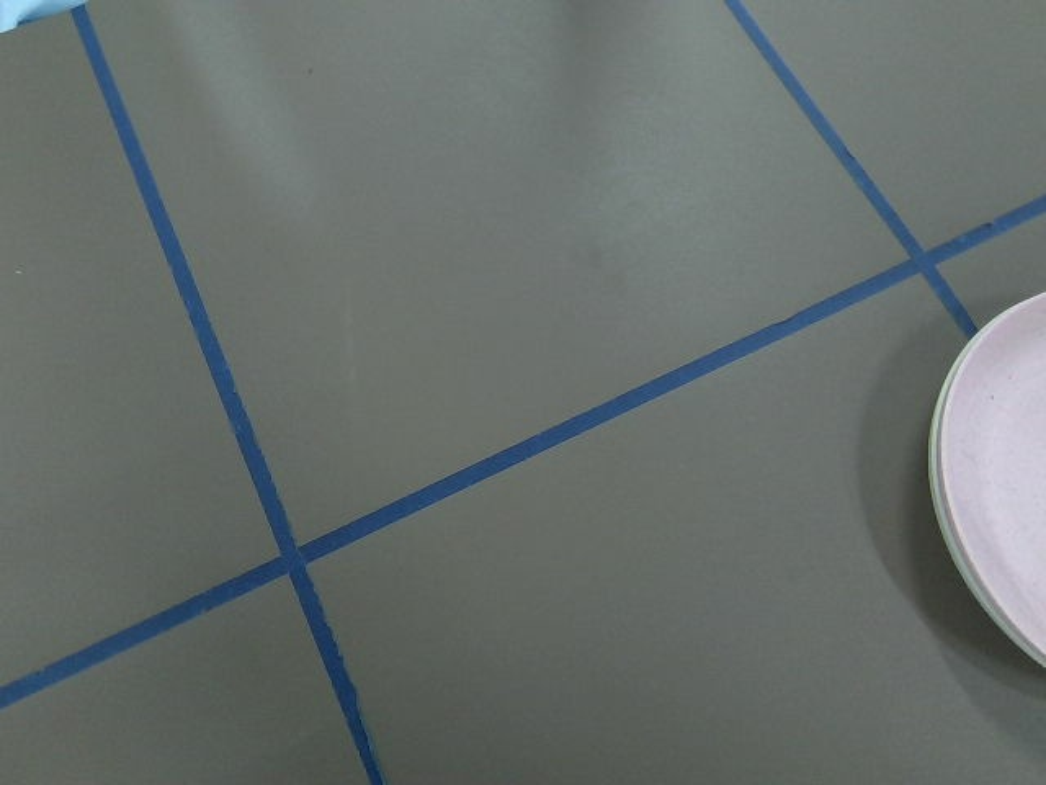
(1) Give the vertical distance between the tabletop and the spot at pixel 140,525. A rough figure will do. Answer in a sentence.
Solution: Measured up from the tabletop, the spot at pixel 140,525 is at 0cm.
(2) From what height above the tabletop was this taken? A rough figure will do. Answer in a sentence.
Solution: The camera is 41cm above the tabletop.
